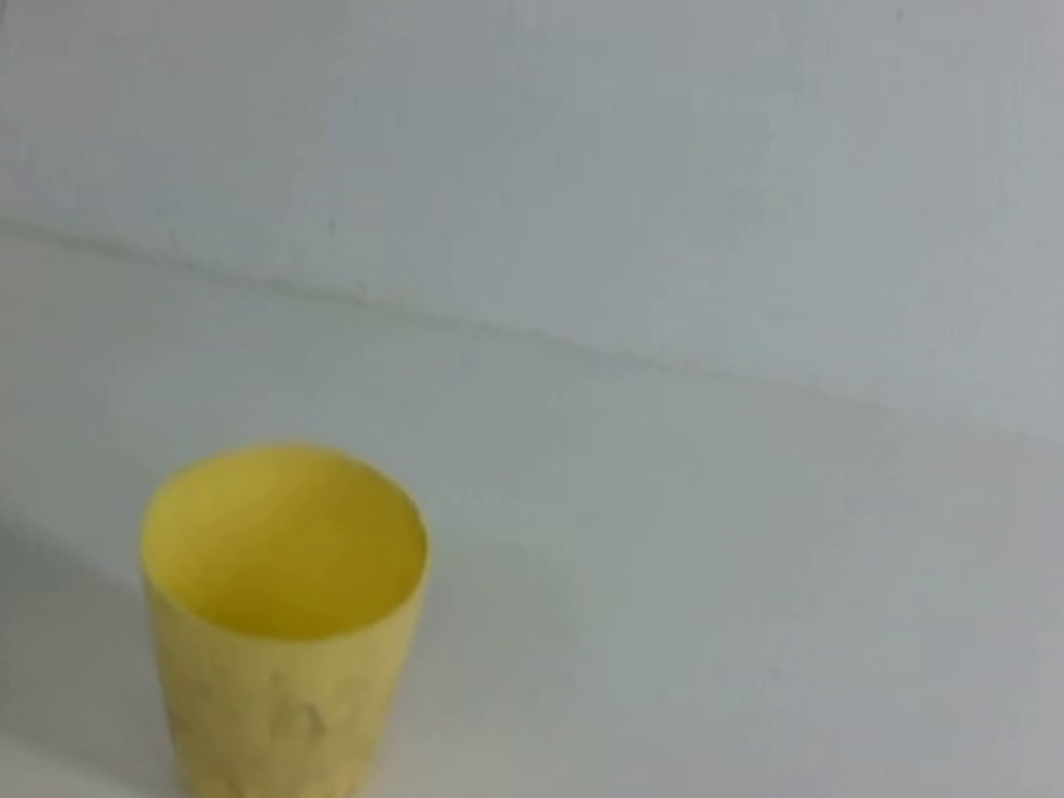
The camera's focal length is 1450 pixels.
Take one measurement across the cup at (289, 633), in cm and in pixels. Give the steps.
Real size ≈ 6.4 cm
Endpoints: (154, 633), (410, 633)
Apparent size = 410 − 154 = 256 px
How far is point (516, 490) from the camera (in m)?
0.534
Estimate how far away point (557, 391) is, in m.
0.581
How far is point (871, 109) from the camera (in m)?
0.521
